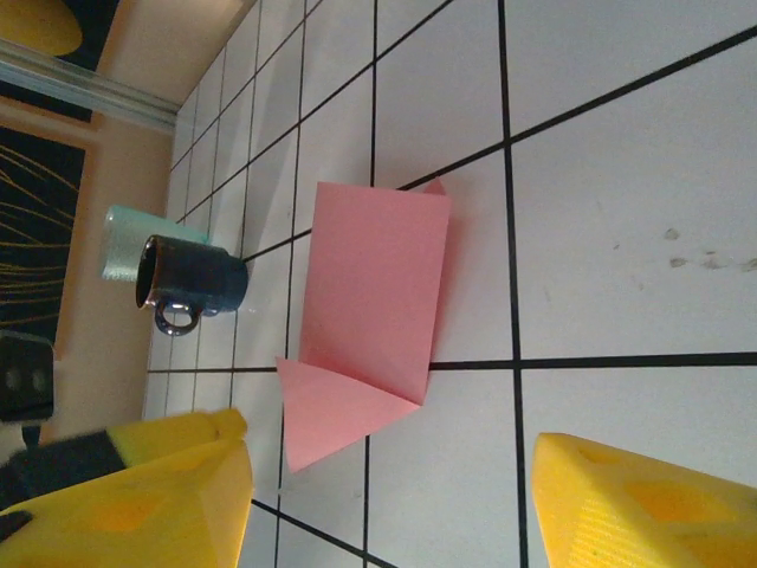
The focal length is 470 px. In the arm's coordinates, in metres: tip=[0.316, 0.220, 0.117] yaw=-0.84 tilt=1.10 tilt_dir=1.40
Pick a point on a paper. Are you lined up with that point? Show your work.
Paper: at (373, 297)
Going straight down, the gripper lands at: (629, 448)
Gap right in the image ≈ -0.113 m
Gap up in the image ≈ 0.077 m
Image right, in the arm's axes = (cos(yaw), sin(yaw)) = (cos(-0.84), sin(-0.84)) = (0.667, -0.745)
Image up, in the arm's axes = (-sin(yaw), cos(yaw)) = (0.745, 0.667)
Move = gap right · image right + gap up · image up = -0.113 · (0.667, -0.745) + 0.077 · (0.745, 0.667) = (-0.018, 0.136) m
Goal = tip + move = (0.316, 0.220) + (-0.018, 0.136) = (0.298, 0.356) m
Distance to move = √((-0.018)² + 0.136²) = 0.137 m
Lined up (within 0.02 m)? 0.137 ≥ 0.02, so no
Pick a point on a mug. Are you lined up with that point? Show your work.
Mug: at (195, 285)
Going straight down, the gripper lands at: (629, 448)
Gap right in the image ≈ -0.303 m
Gap up in the image ≈ 0.128 m
Image right, in the arm's axes = (cos(yaw), sin(yaw)) = (cos(-0.84), sin(-0.84)) = (0.667, -0.745)
Image up, in the arm's axes = (-sin(yaw), cos(yaw)) = (0.745, 0.667)
Move = gap right · image right + gap up · image up = -0.303 · (0.667, -0.745) + 0.128 · (0.745, 0.667) = (-0.107, 0.311) m
Goal = tip + move = (0.316, 0.220) + (-0.107, 0.311) = (0.209, 0.531) m
Distance to move = √((-0.107)² + 0.311²) = 0.329 m
Lined up (within 0.02 m)? 0.329 ≥ 0.02, so no
